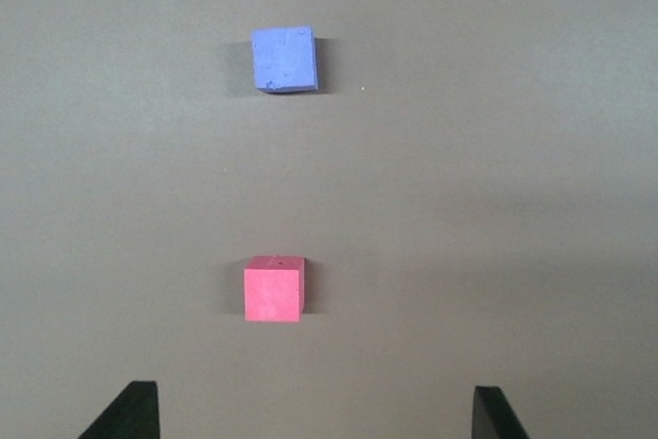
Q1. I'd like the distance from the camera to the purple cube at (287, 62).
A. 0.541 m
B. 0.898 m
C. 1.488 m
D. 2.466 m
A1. A.

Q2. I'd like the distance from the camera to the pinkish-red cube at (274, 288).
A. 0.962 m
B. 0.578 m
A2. B.

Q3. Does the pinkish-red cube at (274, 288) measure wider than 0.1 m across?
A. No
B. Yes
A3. A.

